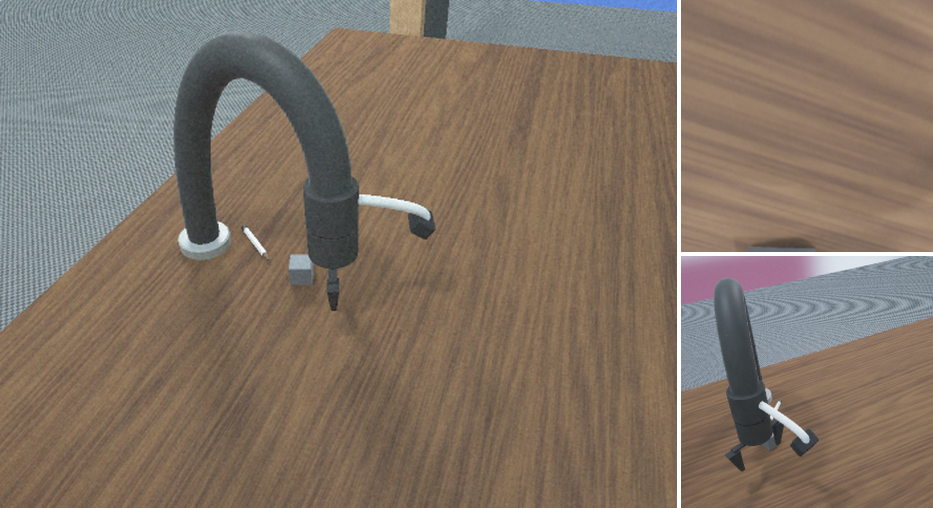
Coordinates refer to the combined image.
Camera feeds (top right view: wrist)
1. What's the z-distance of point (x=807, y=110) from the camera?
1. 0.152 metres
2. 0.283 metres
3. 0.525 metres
1. 0.152 metres
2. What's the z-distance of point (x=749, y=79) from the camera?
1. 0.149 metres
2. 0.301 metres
1. 0.149 metres
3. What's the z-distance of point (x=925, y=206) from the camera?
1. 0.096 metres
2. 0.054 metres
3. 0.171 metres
3. 0.171 metres
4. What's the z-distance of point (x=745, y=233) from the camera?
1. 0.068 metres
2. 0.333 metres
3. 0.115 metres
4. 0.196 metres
4. 0.196 metres
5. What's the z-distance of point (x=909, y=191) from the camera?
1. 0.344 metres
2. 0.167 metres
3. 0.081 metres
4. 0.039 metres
2. 0.167 metres
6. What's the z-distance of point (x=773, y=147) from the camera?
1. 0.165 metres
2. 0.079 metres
1. 0.165 metres
